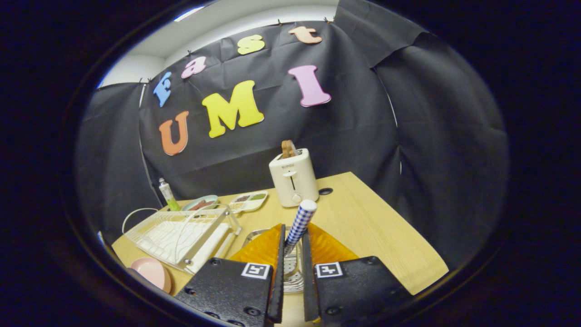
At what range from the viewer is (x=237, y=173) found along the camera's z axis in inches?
30.25

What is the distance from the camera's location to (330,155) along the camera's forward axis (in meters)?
0.75

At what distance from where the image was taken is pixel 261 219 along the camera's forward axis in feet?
1.34

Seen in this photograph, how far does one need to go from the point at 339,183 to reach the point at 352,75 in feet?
2.27

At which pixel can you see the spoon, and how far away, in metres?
(299, 222), 0.105 metres

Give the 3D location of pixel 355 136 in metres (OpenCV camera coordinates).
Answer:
(0.326, -0.186, 0.721)

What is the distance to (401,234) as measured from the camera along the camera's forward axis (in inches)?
7.63

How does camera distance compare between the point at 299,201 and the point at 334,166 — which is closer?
the point at 299,201

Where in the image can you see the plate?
(152, 272)

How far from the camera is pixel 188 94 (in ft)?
2.16

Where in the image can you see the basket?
(292, 272)

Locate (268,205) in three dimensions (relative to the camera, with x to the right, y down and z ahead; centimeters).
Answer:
(-9.5, 15.8, 49.9)

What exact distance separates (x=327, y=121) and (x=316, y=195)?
47.3cm

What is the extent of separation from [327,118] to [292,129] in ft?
0.65

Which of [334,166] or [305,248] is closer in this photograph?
[305,248]

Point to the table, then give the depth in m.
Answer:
[372,227], 0.253 m

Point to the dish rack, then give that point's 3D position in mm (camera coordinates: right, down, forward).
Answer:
(182, 234), at (-385, 263, 329)

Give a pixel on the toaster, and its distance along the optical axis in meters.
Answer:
(292, 178), 0.411 meters

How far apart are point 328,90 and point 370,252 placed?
0.81 metres

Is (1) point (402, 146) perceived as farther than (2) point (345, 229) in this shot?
Yes

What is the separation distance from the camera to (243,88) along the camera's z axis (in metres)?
0.68

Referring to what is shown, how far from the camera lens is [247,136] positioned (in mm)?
735

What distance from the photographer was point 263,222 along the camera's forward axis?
0.39 metres
